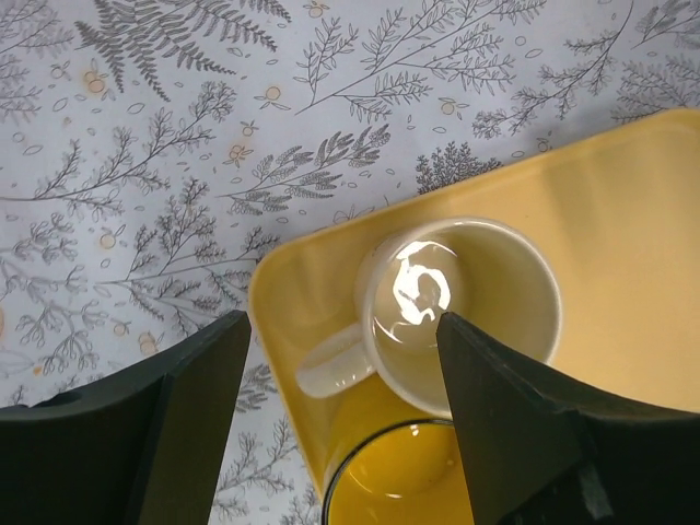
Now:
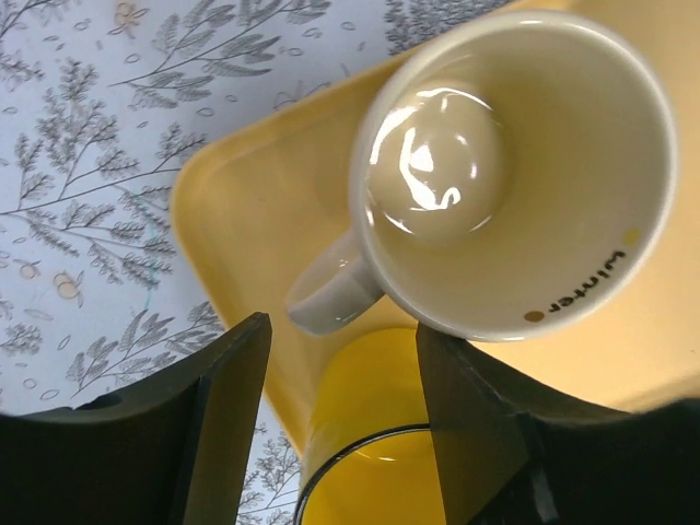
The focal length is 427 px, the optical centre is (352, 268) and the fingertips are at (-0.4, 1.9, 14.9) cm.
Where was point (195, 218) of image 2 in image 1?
[264, 297]
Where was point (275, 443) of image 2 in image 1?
[300, 499]
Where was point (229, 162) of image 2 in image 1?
[294, 257]
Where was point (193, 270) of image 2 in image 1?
[259, 339]
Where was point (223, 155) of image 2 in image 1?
[291, 252]
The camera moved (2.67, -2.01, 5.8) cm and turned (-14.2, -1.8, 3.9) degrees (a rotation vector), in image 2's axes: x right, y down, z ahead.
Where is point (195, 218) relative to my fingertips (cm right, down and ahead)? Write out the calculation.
Same point in image 1: (264, 297)
Lens distortion: small
Without the rotation = (264, 297) rotated by (14.2, 1.8, -3.9) degrees = (276, 196)
Parallax in x = 276 - 195 = 81 px
Pixels from centre = 276 - 352 = -76 px
Depth = (focal length · move right - pixels from centre · move ahead) / parallax = (427 · 2.67 - (-76) · 5.8) / 81 = (1140.09 - (-440.8)) / 81 = 1580.89 / 81 = 19.5 cm
Right of the camera = (x - centre x) · depth / focal length = (195 - 352) · 19.5 / 427 = -7.2 cm
Down from the camera = (y - centre y) · depth / focal length = (218 - 268) · 19.5 / 427 = -2.3 cm
Offset = (right, down, depth) - fingertips = (-7.2, -2.3, 19.5) - (-0.4, 1.9, 14.9) = (-6.8, -4.2, 4.6) cm
Would the fingertips close on that exact spot? no
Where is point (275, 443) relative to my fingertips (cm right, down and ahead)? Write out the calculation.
Same point in image 1: (300, 499)
Lens distortion: small
Without the rotation = (300, 499) rotated by (14.2, 1.8, -3.9) degrees = (329, 378)
Parallax in y = 378 - 443 = -65 px
Pixels from centre = 378 - 268 = 110 px
Depth = (focal length · move down - pixels from centre · move ahead) / parallax = (427 · (-2.01) - 110 · 5.8) / (-65) = (-858.27 - 638) / (-65) = -1496.27 / (-65) = 23.0 cm
Right of the camera = (x - centre x) · depth / focal length = (275 - 352) · 23.0 / 427 = -4.1 cm
Down from the camera = (y - centre y) · depth / focal length = (443 - 268) · 23.0 / 427 = 9.4 cm
Offset = (right, down, depth) - fingertips = (-4.1, 9.4, 23.0) - (-0.4, 1.9, 14.9) = (-3.7, 7.5, 8.1) cm
Would the fingertips close on that exact spot? no
